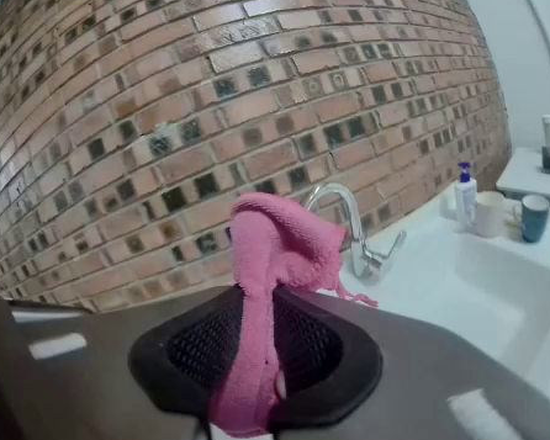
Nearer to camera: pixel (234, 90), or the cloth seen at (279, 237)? the cloth seen at (279, 237)
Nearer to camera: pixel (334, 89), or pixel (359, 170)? pixel (334, 89)
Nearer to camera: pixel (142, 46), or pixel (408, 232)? pixel (142, 46)
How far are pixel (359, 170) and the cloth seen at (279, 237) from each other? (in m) roughly 0.398 m
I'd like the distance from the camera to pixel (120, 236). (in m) roughly 0.354 m
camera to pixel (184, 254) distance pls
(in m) roughly 0.397 m
